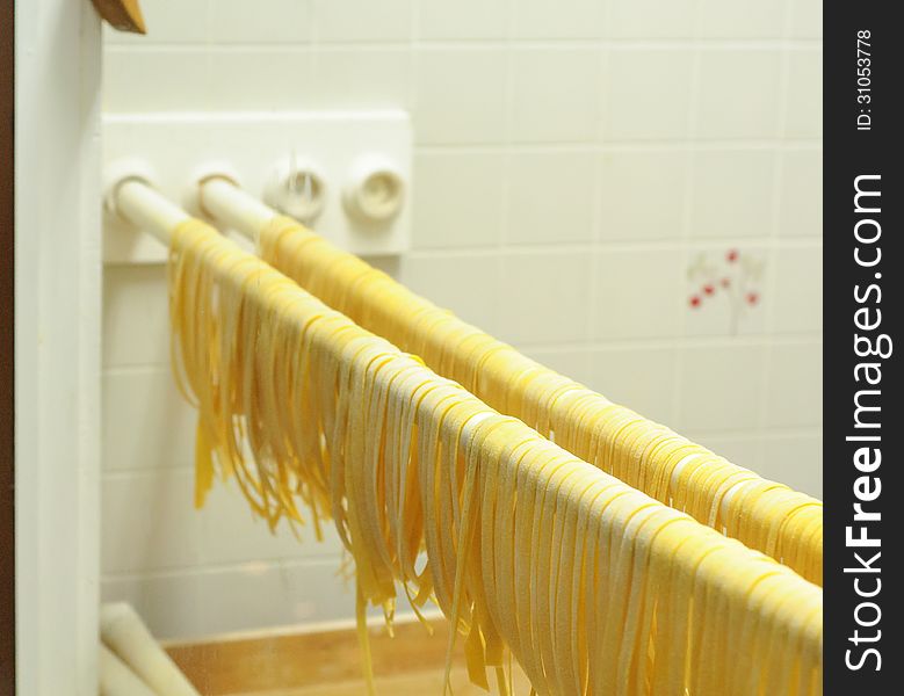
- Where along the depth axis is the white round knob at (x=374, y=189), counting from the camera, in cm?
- Approximately 194.1 centimeters.
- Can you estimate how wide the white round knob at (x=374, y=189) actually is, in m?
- Approximately 0.062 meters.
